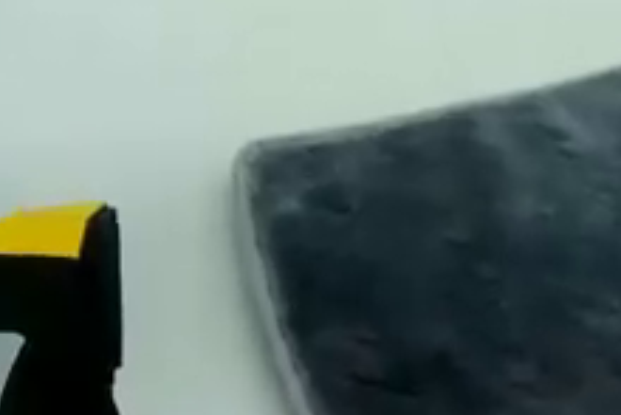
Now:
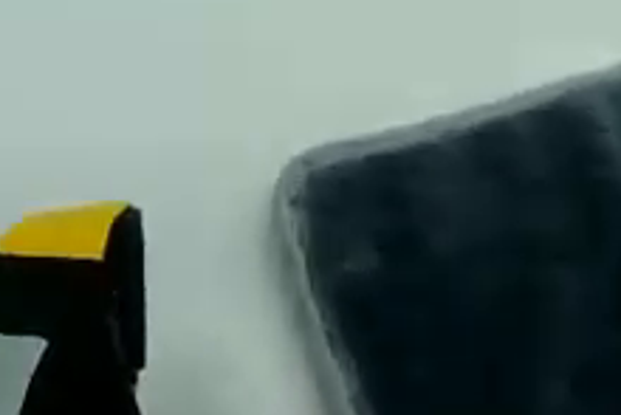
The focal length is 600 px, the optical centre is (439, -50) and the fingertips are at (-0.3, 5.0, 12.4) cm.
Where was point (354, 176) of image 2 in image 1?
[294, 162]
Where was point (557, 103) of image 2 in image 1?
[455, 116]
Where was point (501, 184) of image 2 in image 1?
[410, 173]
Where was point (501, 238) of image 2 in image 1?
[409, 214]
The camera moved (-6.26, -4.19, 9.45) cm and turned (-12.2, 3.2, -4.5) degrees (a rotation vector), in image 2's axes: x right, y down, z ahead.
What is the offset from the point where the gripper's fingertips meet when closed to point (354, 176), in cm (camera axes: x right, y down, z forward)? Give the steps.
Same point in image 1: (294, 162)
Lens distortion: significant, but it mostly cancels in the depth
Without the rotation = (294, 162) rotated by (12.2, -3.2, 4.5) degrees = (255, 16)
Parallax in y = 16 − 176 = -160 px
Pixels from centre = 16 − (-50) = 66 px
Depth = (focal length × move down − pixels from centre × move ahead) / parallax = (600 × (-4.19) − 66 × 9.45) / (-160) = (-2514 − 623.7) / (-160) = -3137.7 / (-160) = 19.6 cm
Right of the camera ≈ -2.9 cm
Down from the camera ≈ 7.8 cm
From the fingertips = (right, down, depth) − fingertips = (-2.9, 7.8, 19.6) − (-0.3, 5.0, 12.4) = (-2.6, 2.8, 7.2) cm
If I closed now, would that point be between the fingertips? no
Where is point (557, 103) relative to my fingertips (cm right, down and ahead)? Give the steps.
Same point in image 1: (455, 116)
Lens distortion: small
Without the rotation = (455, 116) rotated by (12.2, -3.2, 4.5) degrees = (414, -16)
Parallax in x = 414 − 557 = -143 px
Pixels from centre = 414 − 439 = -25 px
Depth = (focal length × move right − pixels from centre × move ahead) / parallax = (600 × (-6.26) − (-25) × 9.45) / (-143) = (-3756 − (-236.25)) / (-143) = -3519.75 / (-143) = 24.6 cm
Right of the camera ≈ 5.0 cm
Down from the camera ≈ 6.5 cm
From the fingertips = (right, down, depth) − fingertips = (5.0, 6.5, 24.6) − (-0.3, 5.0, 12.4) = (5.3, 1.5, 12.2) cm
If I closed now, would that point be between the fingertips? no
